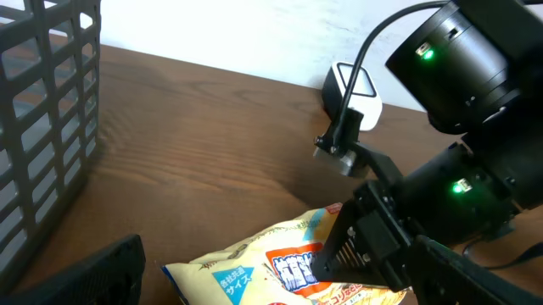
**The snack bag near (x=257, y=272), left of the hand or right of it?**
left

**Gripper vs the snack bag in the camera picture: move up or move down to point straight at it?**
down

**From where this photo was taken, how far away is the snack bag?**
22.6 centimetres

